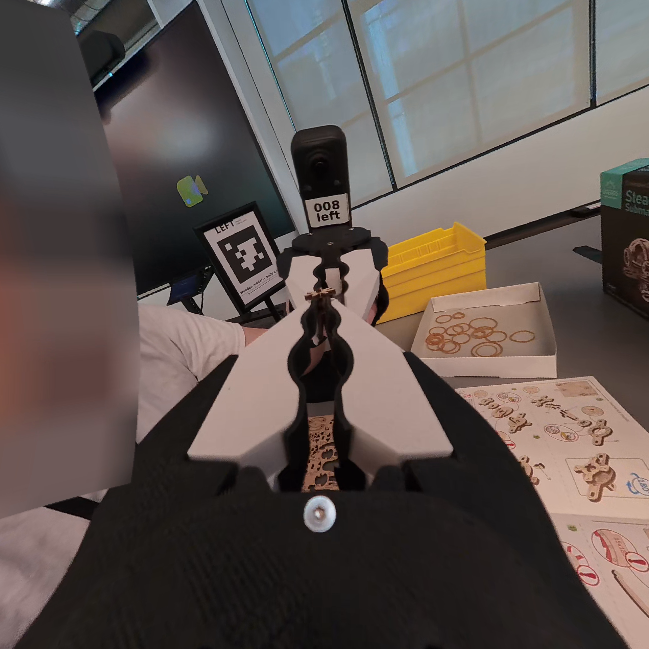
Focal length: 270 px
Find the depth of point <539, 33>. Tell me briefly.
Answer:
Along the camera's viewing axis, point <539, 33> is 6.6 feet out.
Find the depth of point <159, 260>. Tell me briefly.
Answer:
Along the camera's viewing axis, point <159, 260> is 5.7 feet out.
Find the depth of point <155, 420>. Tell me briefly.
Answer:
Along the camera's viewing axis, point <155, 420> is 1.2 feet out.
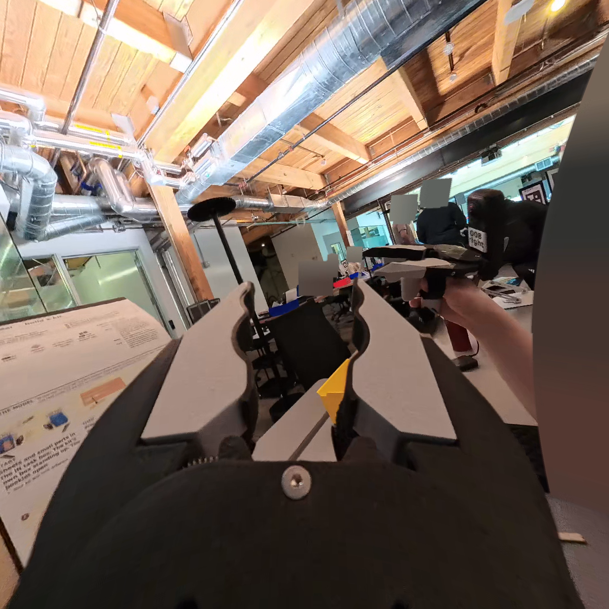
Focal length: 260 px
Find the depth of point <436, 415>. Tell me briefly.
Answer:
Along the camera's viewing axis, point <436, 415> is 0.2 feet out.
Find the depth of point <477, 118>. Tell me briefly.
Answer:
Along the camera's viewing axis, point <477, 118> is 15.1 feet out.
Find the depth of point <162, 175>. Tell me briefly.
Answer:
Along the camera's viewing axis, point <162, 175> is 8.9 feet out.
